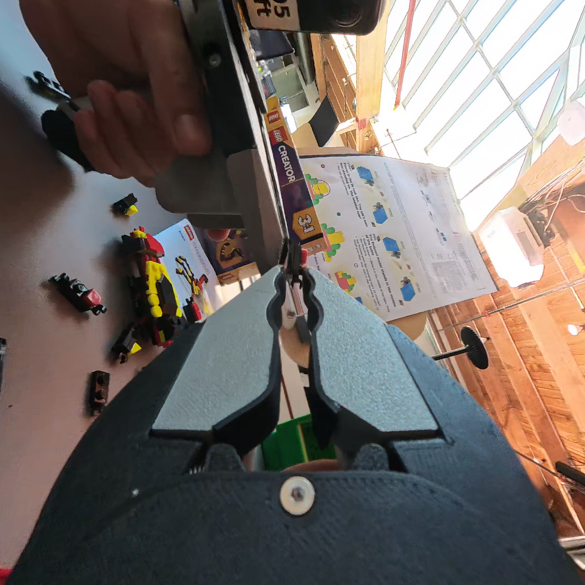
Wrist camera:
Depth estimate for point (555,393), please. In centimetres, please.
Looks like 423.5cm.
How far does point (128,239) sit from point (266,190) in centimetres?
It comes to 12.0cm.
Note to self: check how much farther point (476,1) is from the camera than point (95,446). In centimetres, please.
The gap is 496.3cm.
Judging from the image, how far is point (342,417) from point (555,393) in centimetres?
Estimated: 589.0cm.
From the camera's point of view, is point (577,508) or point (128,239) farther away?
Point (577,508), I'd say.
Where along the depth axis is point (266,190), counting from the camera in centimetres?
Estimated at 13.8cm.
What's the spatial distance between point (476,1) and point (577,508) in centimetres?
Close to 824.6cm.
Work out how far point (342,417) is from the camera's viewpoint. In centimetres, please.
6.7cm from the camera.
